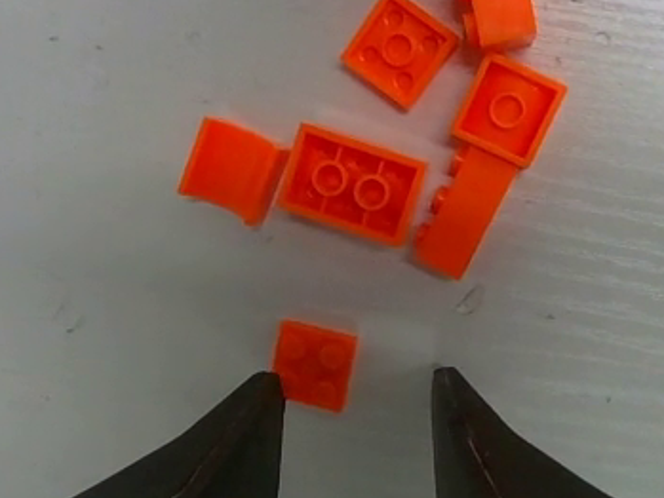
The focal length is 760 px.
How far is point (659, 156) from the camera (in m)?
0.139
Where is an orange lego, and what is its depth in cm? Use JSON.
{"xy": [402, 46], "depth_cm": 13.9}
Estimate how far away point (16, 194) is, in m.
0.158
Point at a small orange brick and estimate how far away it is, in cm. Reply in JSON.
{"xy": [312, 360], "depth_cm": 15.5}
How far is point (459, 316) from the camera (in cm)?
15.0
